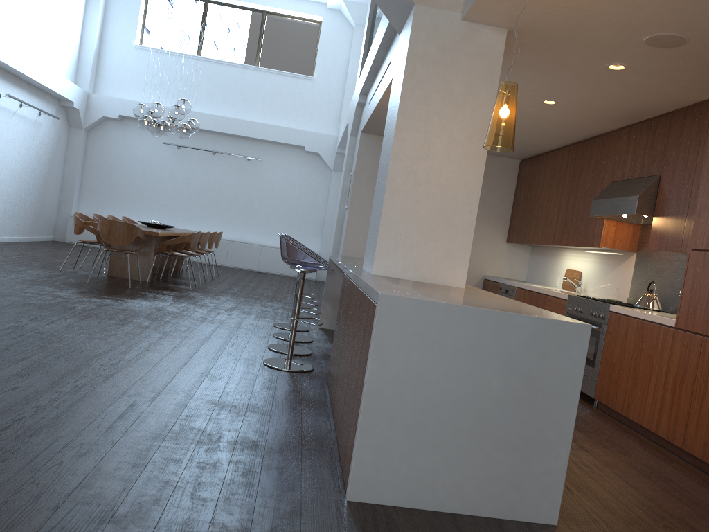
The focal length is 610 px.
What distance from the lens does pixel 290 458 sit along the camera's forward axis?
9.40ft

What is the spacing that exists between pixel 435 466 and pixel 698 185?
129 inches

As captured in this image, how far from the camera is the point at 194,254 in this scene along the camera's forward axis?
9.50 m

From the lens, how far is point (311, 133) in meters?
14.0

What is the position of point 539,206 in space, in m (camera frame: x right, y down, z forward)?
(2.26, -0.73, 7.52)

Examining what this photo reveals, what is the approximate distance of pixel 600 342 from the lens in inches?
200

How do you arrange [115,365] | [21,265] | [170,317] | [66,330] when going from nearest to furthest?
[115,365], [66,330], [170,317], [21,265]

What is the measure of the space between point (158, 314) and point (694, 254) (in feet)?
15.7

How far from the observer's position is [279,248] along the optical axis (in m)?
14.0

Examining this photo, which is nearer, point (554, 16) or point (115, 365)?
point (554, 16)

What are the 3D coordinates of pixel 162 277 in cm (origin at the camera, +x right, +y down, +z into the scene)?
(-303, 18, 970)

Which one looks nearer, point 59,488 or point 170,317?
point 59,488

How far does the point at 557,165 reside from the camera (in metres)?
7.16

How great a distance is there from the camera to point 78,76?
533 inches

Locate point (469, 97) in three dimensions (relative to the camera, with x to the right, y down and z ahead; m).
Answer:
(0.72, -1.05, 3.83)

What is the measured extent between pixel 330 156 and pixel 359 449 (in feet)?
39.6

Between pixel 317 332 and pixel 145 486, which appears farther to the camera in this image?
pixel 317 332

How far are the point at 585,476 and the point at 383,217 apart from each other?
1.86 meters

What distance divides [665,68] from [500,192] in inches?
174

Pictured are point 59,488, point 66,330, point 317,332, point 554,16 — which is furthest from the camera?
point 317,332

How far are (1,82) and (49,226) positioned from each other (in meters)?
3.72

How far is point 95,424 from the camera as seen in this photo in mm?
2914

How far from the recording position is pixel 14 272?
300 inches
